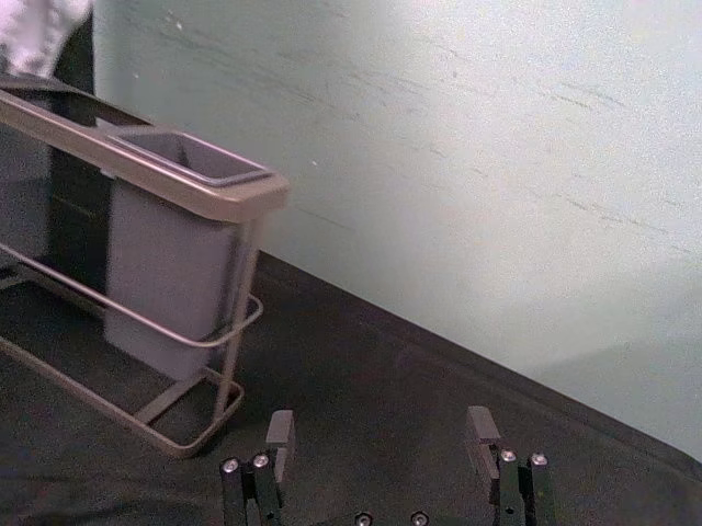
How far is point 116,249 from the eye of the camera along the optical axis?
22.1 centimetres

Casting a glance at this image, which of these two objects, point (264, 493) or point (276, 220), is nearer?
point (264, 493)

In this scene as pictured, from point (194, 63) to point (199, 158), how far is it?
660mm

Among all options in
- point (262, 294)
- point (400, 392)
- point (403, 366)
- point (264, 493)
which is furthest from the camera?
point (262, 294)

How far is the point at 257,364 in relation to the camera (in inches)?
13.36

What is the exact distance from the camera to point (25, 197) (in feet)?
0.882

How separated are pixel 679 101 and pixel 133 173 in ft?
2.189

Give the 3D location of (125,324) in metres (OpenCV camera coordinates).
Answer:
(-0.124, 0.034, 0.236)

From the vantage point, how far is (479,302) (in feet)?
2.448

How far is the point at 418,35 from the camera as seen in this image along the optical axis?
2.107ft

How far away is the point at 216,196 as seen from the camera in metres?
0.179

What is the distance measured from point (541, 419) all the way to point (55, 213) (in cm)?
51.1

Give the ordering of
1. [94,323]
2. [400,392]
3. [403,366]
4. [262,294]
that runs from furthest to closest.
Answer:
1. [262,294]
2. [403,366]
3. [400,392]
4. [94,323]

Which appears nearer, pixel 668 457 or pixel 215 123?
pixel 668 457

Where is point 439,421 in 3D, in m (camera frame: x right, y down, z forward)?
(0.071, 0.126, 0.345)

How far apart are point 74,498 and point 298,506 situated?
0.118 metres

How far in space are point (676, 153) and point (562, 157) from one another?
14.1cm

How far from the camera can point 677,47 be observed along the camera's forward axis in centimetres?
54.4

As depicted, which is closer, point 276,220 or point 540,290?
point 540,290

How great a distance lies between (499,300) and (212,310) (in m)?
0.603

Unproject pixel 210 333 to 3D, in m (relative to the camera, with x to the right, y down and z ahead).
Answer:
(-0.077, 0.038, 0.236)

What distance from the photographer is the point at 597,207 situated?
0.636 meters

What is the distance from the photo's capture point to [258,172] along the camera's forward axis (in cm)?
21.6
